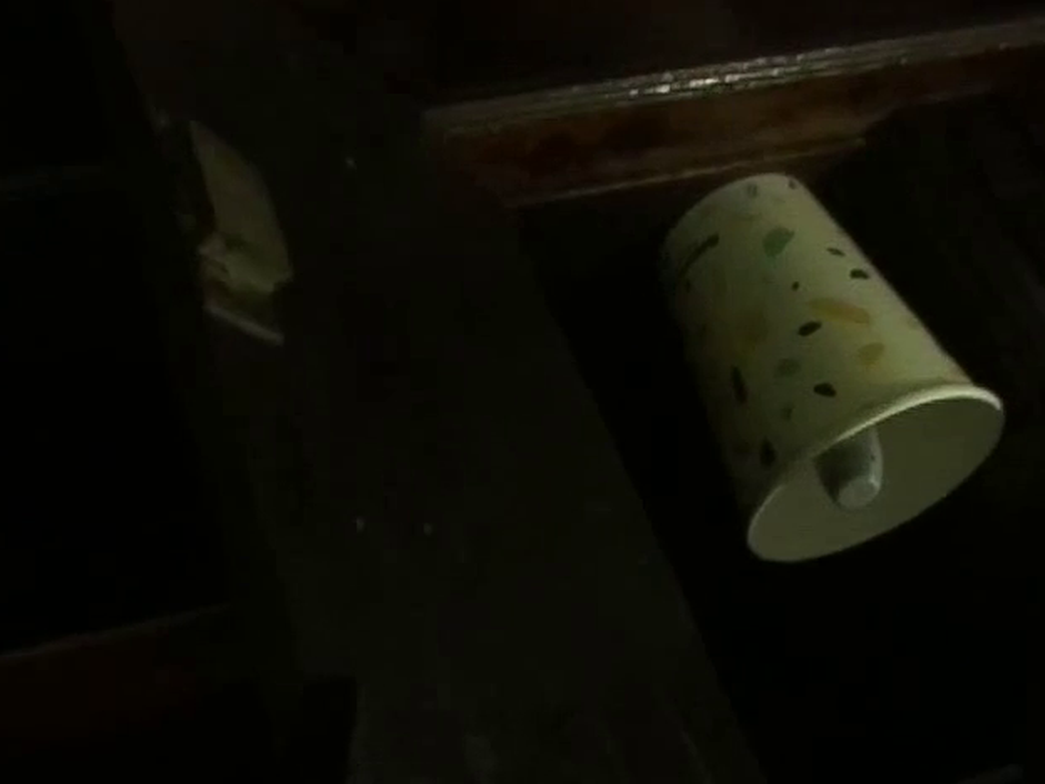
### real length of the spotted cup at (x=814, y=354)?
approx. 12.9 cm

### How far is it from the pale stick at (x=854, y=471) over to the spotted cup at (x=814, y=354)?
approx. 4.1 cm

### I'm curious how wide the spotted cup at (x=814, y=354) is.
approx. 7.2 cm

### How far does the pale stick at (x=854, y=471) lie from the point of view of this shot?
approx. 35.9 cm

